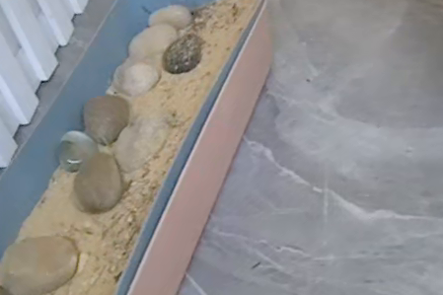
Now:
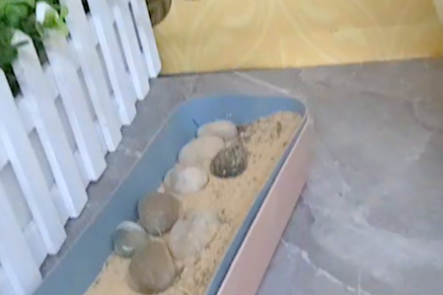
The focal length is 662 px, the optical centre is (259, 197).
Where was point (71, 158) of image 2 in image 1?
[13, 59]
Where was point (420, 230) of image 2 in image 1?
[393, 117]
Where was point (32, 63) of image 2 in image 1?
out of view
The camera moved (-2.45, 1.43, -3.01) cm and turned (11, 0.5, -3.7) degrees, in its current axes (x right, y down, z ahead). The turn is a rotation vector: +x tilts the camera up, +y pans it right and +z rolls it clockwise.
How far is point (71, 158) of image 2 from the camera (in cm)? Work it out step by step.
Same point in image 1: (13, 59)
Lens distortion: small, but non-square pixels can throw off triangulation
Depth ≈ 42.4 cm
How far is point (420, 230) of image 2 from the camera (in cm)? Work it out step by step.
Same point in image 1: (393, 117)
Lens distortion: small, but non-square pixels can throw off triangulation
Depth ≈ 37.0 cm
